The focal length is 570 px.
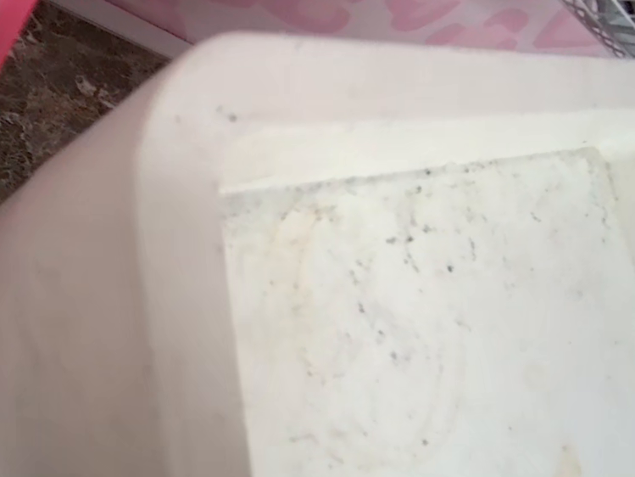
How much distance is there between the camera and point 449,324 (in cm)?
17.8

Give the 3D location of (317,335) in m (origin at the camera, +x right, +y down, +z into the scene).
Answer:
(-0.001, 0.021, 0.139)

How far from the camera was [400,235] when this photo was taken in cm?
16.9

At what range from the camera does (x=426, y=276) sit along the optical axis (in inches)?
6.84

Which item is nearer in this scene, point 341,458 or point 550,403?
point 341,458

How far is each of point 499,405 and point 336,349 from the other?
0.222ft

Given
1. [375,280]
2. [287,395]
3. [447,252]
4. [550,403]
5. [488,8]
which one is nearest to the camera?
[287,395]

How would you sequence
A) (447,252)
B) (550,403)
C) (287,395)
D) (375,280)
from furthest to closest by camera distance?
(550,403) → (447,252) → (375,280) → (287,395)

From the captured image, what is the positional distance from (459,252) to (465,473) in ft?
0.187

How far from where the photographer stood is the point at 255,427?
0.121 m

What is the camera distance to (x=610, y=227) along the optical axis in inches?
10.54

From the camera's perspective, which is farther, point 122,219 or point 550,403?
point 550,403

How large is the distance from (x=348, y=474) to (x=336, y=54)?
8.7 cm

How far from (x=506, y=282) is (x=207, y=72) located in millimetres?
147

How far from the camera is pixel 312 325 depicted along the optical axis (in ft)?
0.452

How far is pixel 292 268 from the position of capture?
0.136m

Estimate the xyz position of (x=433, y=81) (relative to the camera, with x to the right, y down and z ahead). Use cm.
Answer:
(2.0, -2.7, 12.1)

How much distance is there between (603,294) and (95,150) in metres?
0.219

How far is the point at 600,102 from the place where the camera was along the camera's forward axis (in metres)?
0.180

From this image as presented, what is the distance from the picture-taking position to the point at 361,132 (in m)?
0.108

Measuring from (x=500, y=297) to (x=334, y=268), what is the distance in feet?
0.237

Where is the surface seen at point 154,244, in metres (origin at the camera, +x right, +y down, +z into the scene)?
(-0.020, 0.001, 0.070)
